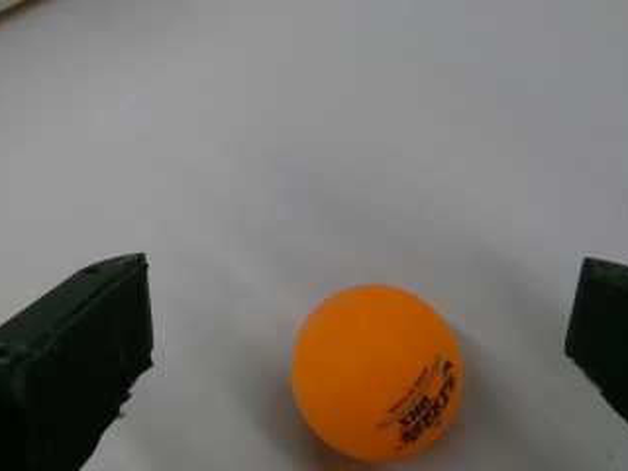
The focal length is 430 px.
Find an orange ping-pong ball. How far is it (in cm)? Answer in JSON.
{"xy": [375, 371], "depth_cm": 8.8}
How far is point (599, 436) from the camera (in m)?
0.107
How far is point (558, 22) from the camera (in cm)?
19.8
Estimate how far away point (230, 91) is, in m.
0.189
